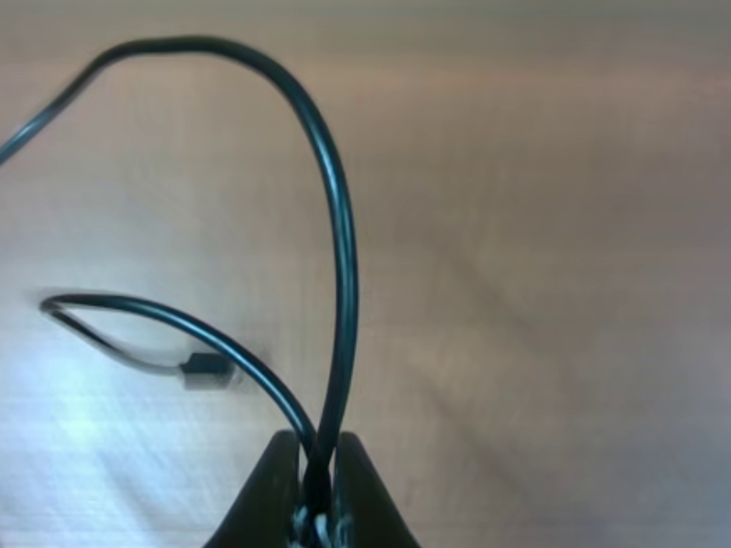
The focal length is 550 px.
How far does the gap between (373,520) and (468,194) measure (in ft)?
0.631

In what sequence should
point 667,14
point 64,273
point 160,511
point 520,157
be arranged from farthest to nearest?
point 667,14
point 520,157
point 64,273
point 160,511

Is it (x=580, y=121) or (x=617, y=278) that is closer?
(x=617, y=278)

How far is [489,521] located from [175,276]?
15.6cm

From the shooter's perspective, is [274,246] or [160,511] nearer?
[160,511]

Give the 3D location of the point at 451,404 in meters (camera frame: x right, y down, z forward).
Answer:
(0.033, 0.050, 0.214)

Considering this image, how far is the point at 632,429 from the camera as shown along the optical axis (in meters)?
0.214

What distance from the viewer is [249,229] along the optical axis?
23.3 centimetres

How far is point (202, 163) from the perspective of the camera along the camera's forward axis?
24.2cm

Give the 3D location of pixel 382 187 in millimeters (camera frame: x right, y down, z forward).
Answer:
(7, -38, 240)

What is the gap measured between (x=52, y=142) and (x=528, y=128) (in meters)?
0.220

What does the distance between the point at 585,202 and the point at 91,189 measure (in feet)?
0.715

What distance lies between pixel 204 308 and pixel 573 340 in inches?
5.89

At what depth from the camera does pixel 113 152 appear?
24.2cm

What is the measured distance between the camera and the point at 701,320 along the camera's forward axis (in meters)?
0.227

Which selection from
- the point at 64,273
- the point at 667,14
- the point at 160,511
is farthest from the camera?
the point at 667,14

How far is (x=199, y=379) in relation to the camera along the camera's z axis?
0.214 m

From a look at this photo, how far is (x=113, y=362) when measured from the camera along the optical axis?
0.704 feet

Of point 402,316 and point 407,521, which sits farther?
point 402,316

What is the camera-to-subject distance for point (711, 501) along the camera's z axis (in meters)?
0.207

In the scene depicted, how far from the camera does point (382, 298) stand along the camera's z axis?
8.90 inches

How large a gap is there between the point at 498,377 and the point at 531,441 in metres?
0.026

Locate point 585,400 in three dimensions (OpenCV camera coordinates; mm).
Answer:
(84, 49, 216)
